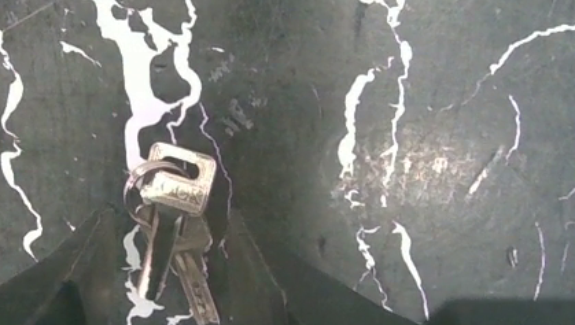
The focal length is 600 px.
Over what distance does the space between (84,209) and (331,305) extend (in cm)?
9.3

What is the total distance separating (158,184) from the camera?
0.489 feet

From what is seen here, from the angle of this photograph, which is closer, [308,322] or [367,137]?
[308,322]

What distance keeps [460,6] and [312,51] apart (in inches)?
1.36

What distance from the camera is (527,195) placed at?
159 mm

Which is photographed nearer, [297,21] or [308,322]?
[308,322]

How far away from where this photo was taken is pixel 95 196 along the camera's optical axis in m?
0.15

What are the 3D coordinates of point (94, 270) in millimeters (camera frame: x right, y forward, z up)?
(-40, 119, -23)

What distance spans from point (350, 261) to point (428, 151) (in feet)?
0.12

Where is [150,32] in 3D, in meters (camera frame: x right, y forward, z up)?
(-0.034, 0.142, 0.032)

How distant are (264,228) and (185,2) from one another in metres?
0.06

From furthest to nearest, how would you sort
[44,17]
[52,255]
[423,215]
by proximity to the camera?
[423,215], [44,17], [52,255]

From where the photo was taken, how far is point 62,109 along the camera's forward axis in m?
0.15

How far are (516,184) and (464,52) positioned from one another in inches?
1.42

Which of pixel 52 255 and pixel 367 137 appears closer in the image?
pixel 52 255

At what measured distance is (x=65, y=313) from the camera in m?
0.09

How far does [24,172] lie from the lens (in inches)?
5.99

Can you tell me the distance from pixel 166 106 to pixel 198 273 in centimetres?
4.7

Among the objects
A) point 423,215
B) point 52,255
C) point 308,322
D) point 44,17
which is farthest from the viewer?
point 423,215

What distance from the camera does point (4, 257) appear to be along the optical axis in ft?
0.53

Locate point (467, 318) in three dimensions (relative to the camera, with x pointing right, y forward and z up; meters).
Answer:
(0.011, 0.041, -0.010)

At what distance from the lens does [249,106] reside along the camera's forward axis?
149 millimetres

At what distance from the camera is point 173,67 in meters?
0.14
